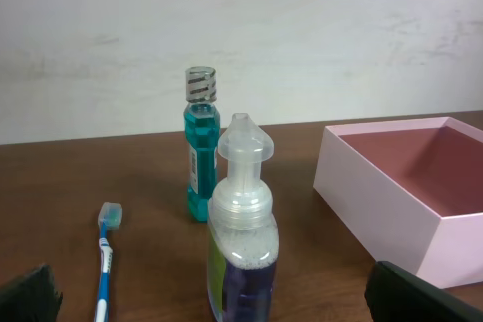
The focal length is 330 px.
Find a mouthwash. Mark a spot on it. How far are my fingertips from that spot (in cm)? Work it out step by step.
Where the fingertips would meet: pixel (212, 280), depth ~ 9.5 cm
Mouthwash: pixel (200, 113), depth ~ 33.8 cm
Ahead = object depth - fingertip depth = 33.8 - 9.5 = 24.3 cm
Right of the fingertips ~ -1.5 cm
Down from the fingertips ~ -8.8 cm
Distance = sqrt(ahead**2 + right**2 + down**2) = sqrt(24.3**2 + (-1.5)**2 + (-8.8)**2) = 25.9 cm
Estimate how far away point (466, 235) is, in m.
0.269
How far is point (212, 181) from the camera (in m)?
0.380
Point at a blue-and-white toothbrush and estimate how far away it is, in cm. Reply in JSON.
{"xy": [109, 219], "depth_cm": 37.5}
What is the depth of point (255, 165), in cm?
20.8
